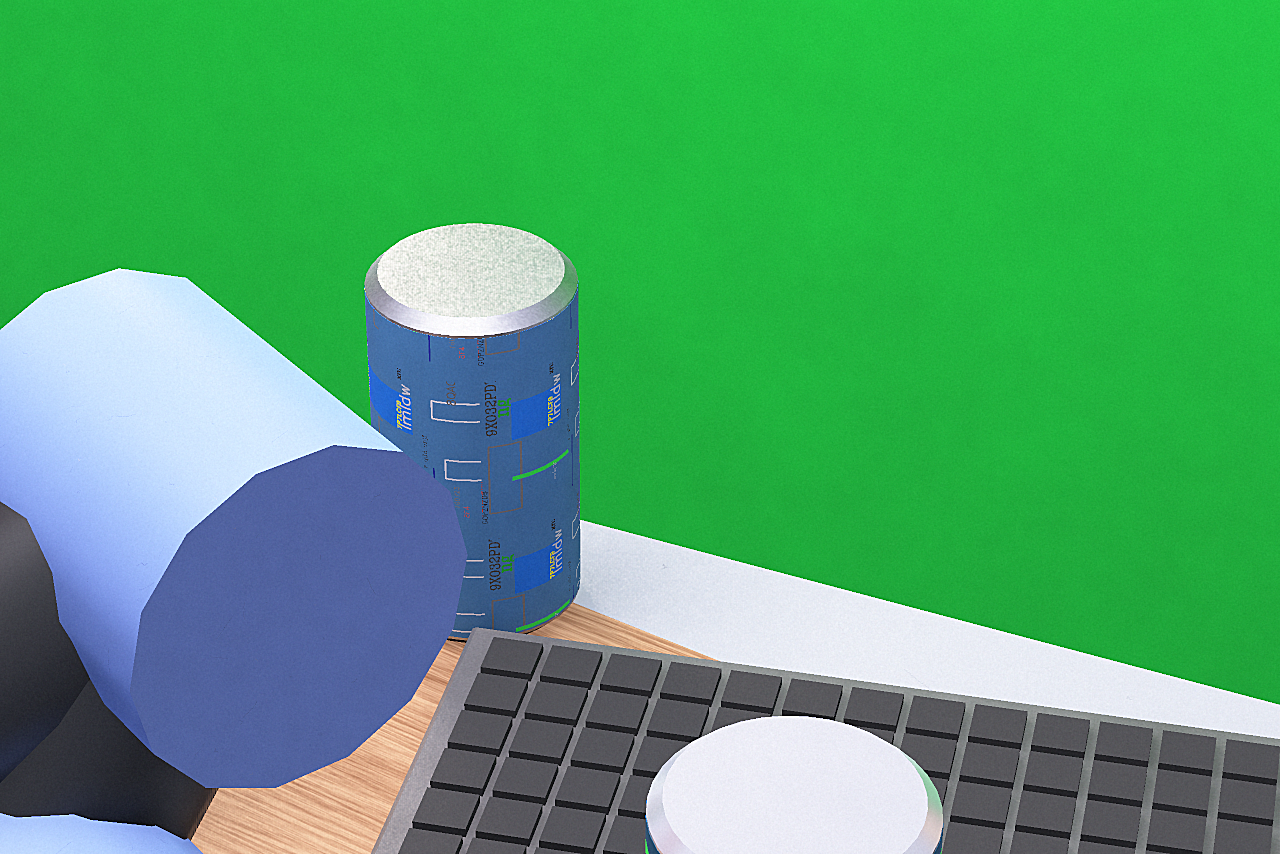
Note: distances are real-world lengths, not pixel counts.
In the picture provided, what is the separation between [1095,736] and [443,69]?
0.525 m

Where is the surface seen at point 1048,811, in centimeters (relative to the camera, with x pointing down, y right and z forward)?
(11.2, 11.9, 94.3)

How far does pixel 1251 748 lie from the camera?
968mm

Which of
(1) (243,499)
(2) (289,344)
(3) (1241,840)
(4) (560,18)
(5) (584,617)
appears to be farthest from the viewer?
(2) (289,344)

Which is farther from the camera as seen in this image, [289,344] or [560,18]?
[289,344]

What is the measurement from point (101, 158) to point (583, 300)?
24.7cm

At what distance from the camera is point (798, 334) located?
1.375 m

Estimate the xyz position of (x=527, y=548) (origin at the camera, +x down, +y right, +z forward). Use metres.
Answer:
(0.038, -0.036, 1.020)

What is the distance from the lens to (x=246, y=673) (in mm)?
625

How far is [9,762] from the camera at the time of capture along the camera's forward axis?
634mm

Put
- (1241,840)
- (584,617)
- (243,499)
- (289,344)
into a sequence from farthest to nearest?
(289,344) > (584,617) > (1241,840) > (243,499)

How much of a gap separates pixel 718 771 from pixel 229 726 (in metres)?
0.210

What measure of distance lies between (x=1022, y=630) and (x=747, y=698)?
43.7 cm

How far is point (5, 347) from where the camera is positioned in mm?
652

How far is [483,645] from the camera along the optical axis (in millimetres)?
1015

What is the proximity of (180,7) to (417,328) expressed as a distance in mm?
498

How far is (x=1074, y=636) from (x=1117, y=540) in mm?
57

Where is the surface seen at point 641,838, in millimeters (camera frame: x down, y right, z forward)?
(119, 0, 932)

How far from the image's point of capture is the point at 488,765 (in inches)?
37.80

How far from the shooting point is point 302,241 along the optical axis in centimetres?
146.6

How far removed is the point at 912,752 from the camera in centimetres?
96.6

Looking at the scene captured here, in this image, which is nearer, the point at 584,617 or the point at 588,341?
the point at 584,617

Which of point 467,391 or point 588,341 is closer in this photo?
point 467,391
